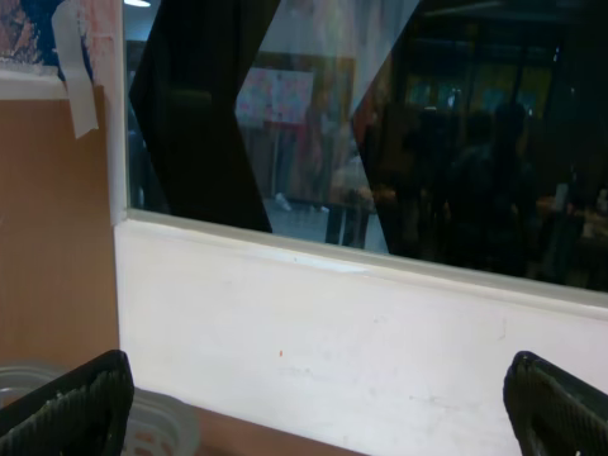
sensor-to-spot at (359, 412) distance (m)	0.746
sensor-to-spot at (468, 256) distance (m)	0.657
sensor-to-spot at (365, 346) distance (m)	0.710
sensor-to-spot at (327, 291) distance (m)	0.706
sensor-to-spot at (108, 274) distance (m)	0.790
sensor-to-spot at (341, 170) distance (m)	0.683
